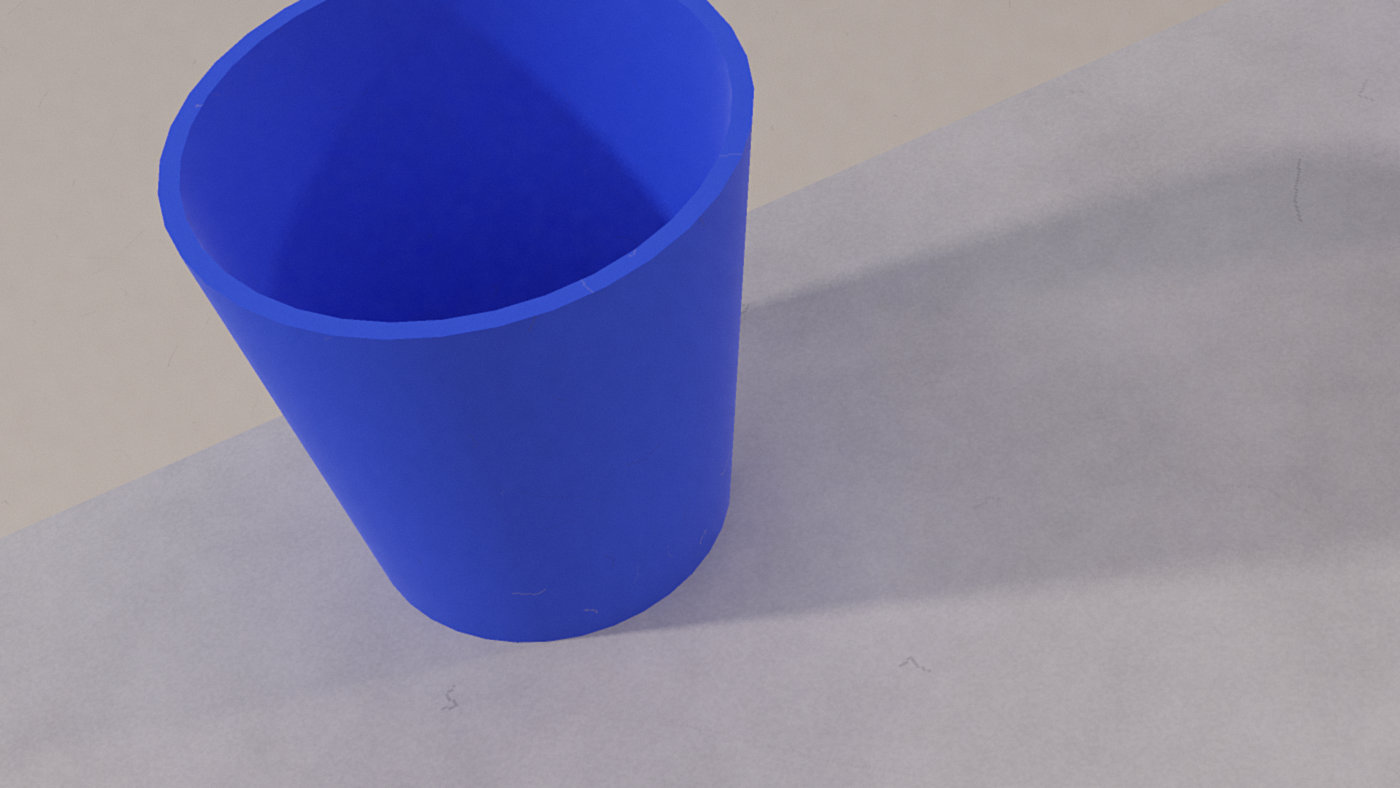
In this image, the depth of the cup located at (477, 208) is roughly 376 millimeters.
Of the two, the spot at (765, 100) and the spot at (440, 250), the farther is the spot at (765, 100).
From the lens, the spot at (663, 374) is about 321 millimeters away.
The camera sees the spot at (250, 681) at a depth of 362 millimeters.
The cup located at (477, 208) and the spot at (354, 317) are 26 millimeters apart.
Between the spot at (250, 681) and the spot at (704, 590), the distance is 70 millimeters.
From where the picture was taken, the spot at (354, 317) is about 371 millimeters away.
